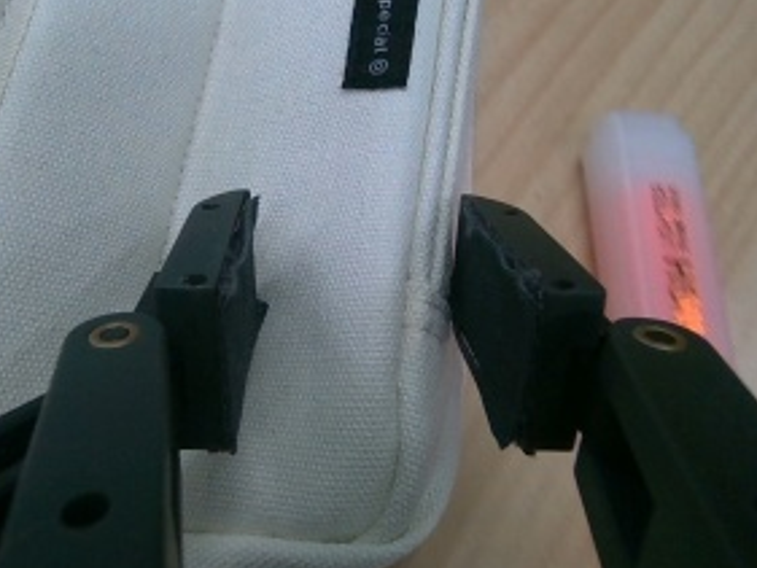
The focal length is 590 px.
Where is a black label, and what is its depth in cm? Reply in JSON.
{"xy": [383, 25], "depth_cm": 14.1}
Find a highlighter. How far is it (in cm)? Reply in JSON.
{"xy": [655, 270], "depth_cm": 12.8}
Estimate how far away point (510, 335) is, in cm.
8.1
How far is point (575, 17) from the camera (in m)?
0.167
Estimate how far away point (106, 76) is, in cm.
13.7
